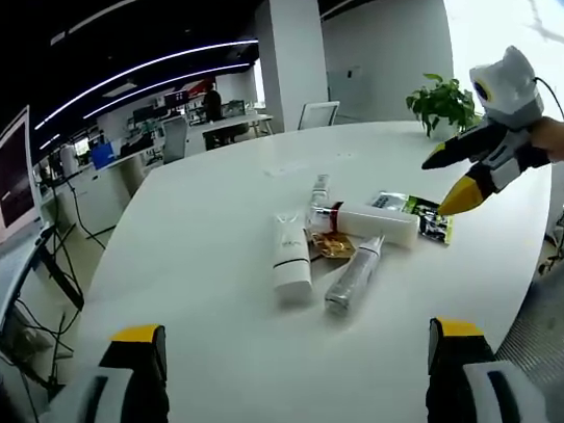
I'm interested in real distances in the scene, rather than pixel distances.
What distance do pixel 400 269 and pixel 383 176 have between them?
31.0cm

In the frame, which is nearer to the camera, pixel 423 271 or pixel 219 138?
pixel 423 271

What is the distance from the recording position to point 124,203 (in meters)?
2.13

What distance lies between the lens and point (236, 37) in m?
3.83

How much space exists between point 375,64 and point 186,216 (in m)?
3.25

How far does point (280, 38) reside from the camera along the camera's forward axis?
7.190ft

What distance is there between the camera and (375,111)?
2792mm

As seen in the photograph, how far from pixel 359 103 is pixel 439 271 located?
3.44 meters

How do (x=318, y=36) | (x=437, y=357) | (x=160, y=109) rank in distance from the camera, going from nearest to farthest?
(x=437, y=357)
(x=318, y=36)
(x=160, y=109)

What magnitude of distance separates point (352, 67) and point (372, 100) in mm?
682

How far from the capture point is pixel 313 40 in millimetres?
2324

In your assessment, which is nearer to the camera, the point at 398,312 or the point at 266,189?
the point at 398,312

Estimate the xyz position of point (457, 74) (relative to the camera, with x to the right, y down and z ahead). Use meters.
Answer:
(1.858, -1.556, 1.459)

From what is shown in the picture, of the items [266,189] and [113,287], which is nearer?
[113,287]

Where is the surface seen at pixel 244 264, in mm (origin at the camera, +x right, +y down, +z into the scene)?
(-53, 72, 295)

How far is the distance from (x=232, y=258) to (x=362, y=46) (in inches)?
139.43

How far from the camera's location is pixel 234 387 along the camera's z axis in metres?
0.15

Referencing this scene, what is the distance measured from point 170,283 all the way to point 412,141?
0.96m

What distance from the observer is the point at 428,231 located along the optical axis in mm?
287

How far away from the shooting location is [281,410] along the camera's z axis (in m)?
0.12

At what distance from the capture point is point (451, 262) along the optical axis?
0.745ft

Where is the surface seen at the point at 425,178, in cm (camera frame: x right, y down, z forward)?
(35.2, -8.8, 45.9)

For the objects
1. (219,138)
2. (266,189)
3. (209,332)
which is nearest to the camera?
(209,332)
